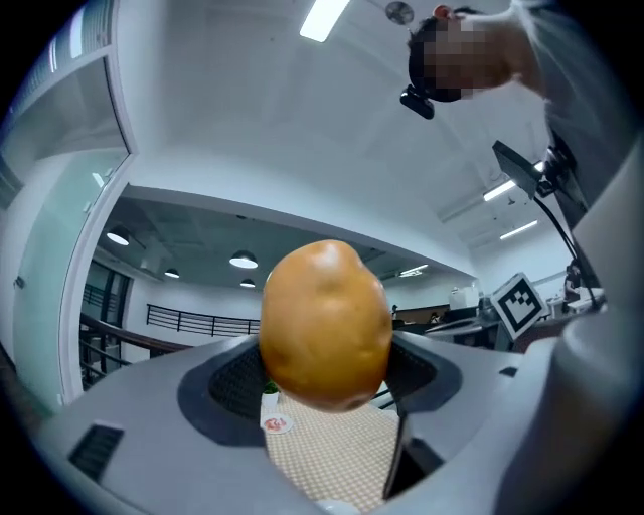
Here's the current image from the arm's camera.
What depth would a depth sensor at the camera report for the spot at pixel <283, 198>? 1.38 m.
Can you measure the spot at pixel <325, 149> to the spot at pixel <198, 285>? 6.37 m.
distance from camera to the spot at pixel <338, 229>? 1.60 m.
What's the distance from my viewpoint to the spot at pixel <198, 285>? 4.98 m.
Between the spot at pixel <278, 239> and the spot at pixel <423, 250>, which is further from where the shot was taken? The spot at pixel <278, 239>.
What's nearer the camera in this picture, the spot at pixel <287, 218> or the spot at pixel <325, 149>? The spot at pixel <287, 218>.
